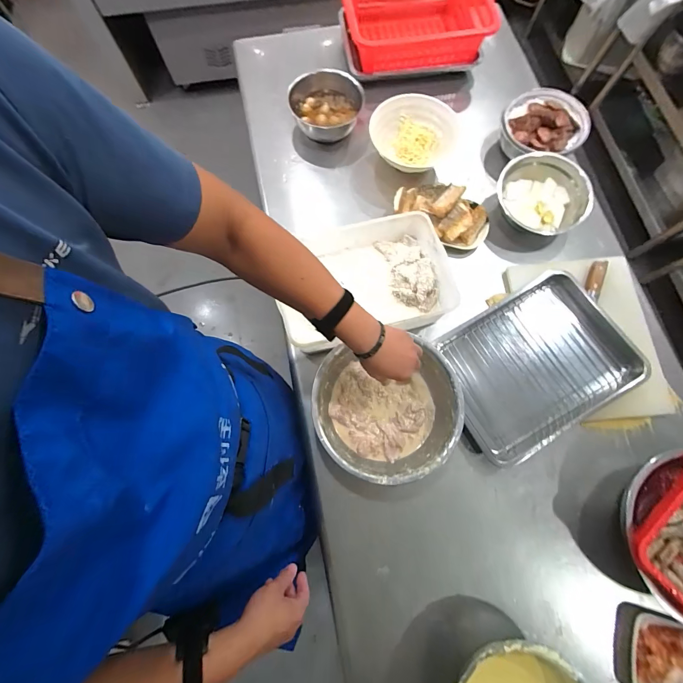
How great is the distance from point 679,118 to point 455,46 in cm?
136.4

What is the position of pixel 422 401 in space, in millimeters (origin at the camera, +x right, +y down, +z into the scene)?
(169, 126, 682)

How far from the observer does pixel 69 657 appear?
0.203 meters

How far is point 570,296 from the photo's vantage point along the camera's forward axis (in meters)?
0.727

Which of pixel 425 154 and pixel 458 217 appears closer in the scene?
pixel 458 217

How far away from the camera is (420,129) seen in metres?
0.851

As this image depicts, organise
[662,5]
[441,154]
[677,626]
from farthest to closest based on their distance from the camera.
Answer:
[662,5] → [441,154] → [677,626]

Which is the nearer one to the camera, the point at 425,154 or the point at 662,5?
the point at 425,154

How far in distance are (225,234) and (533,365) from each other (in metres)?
0.672

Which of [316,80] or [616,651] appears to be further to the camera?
[316,80]

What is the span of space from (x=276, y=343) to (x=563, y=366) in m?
1.001

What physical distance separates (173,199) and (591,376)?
0.812 meters

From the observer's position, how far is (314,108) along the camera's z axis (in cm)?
88.6

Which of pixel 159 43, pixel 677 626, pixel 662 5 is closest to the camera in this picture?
pixel 677 626

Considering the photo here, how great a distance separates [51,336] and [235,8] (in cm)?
215.4

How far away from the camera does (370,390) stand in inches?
27.21

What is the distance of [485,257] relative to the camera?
2.622 ft

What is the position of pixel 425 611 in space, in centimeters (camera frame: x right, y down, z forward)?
(15.5, 49.9, 60.1)

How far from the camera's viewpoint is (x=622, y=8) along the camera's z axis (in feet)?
4.762

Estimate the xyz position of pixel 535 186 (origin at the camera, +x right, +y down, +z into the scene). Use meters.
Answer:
(0.490, -0.392, 0.823)

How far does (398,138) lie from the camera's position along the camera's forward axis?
86.0 centimetres

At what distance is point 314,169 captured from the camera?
0.876 metres

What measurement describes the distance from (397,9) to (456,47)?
0.288m
